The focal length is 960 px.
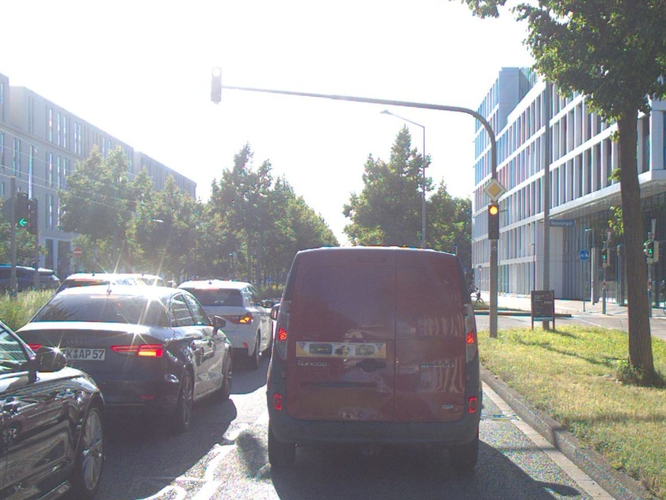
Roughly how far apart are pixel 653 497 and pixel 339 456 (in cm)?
278

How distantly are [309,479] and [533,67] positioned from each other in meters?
9.70

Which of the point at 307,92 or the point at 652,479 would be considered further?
the point at 307,92

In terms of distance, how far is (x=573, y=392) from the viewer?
11.8 metres

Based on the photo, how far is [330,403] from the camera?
24.6ft

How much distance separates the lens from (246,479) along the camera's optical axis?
727 cm

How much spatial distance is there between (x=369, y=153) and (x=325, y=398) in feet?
206

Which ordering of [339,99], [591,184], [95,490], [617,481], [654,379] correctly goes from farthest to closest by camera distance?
[591,184], [339,99], [654,379], [617,481], [95,490]

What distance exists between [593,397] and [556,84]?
501cm

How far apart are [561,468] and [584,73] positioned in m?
8.71

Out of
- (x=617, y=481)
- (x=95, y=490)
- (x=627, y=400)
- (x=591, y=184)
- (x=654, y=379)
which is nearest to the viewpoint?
(x=95, y=490)

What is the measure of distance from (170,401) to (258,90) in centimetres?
1550

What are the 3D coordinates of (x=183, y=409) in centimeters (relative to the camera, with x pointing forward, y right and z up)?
(935, -144, -147)

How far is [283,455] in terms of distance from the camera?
25.1 feet

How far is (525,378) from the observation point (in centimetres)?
1345

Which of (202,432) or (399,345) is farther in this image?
(202,432)

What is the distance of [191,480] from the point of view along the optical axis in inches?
285

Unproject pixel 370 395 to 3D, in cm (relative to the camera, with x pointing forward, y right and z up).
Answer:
(751, 30, -110)

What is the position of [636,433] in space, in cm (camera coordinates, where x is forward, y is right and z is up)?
(852, 275, -159)

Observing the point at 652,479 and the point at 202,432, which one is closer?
the point at 652,479

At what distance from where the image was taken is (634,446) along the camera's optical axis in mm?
7871

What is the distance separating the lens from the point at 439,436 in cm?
735

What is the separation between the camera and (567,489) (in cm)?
721
